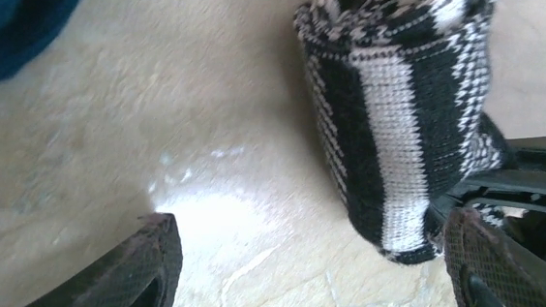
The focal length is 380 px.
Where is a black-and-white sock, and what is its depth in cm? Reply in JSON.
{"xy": [407, 92], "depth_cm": 8.9}
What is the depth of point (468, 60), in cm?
8.7
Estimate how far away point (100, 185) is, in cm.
9.0
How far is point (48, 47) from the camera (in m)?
0.08
